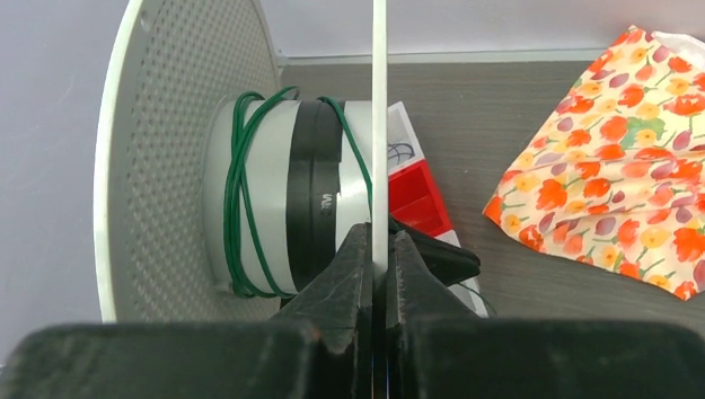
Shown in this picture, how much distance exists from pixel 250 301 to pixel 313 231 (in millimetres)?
45

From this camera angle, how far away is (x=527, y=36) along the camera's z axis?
0.772m

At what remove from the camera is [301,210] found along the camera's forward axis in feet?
0.569

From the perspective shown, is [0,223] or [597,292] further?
[0,223]

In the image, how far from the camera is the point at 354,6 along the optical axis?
2.832ft

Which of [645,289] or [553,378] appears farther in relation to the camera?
[645,289]

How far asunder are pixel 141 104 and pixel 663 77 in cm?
72.4

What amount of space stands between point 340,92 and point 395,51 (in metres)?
0.134

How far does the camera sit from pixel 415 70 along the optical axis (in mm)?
883

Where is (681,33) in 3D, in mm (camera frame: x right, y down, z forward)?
(475, -240, 654)

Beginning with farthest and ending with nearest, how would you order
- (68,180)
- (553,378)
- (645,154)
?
1. (68,180)
2. (645,154)
3. (553,378)

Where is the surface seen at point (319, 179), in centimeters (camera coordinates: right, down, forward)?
(-1.1, -0.7, 17.5)

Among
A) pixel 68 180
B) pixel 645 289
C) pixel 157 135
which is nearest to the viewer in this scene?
pixel 157 135

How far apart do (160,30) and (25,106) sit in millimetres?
749

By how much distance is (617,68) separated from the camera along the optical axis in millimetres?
681

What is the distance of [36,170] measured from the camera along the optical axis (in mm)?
774

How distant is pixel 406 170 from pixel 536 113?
0.228m

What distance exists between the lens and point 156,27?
13.6 cm

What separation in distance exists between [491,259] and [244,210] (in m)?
0.548

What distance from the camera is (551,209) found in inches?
24.76

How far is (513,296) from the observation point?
627mm

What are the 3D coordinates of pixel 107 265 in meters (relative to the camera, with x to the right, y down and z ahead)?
(-0.056, 0.015, 0.117)

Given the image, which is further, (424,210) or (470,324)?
(424,210)
